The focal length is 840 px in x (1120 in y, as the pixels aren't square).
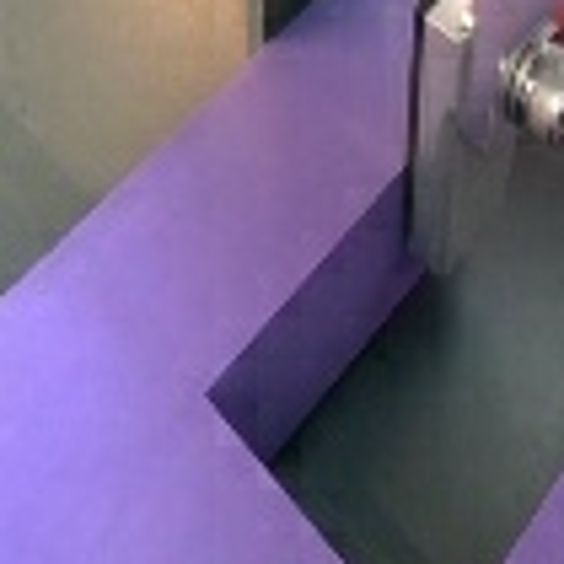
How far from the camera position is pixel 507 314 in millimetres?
154

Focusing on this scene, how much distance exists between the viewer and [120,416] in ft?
0.383

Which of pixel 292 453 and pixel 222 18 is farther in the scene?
pixel 222 18

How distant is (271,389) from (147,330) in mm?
22

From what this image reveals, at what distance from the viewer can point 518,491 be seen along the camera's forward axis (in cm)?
13.9

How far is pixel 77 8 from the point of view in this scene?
7.57 inches

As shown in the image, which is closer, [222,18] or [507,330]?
[507,330]

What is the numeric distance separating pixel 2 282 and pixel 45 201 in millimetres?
16

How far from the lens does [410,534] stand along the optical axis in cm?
13.6

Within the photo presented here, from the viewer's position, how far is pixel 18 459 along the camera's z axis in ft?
0.374

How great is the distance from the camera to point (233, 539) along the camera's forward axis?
108 millimetres

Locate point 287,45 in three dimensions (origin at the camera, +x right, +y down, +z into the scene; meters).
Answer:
(0.001, -0.031, 0.148)

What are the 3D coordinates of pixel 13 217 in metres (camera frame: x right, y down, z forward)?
(-0.052, -0.009, 0.168)

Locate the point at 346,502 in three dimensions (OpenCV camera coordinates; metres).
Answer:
(0.011, 0.028, 0.139)

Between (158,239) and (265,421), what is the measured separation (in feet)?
0.095

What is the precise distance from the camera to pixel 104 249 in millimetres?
129

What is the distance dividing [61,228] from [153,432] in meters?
0.061

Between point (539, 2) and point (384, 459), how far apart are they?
0.061 meters

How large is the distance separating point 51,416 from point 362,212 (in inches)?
2.04

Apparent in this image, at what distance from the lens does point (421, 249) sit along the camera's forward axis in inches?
5.69
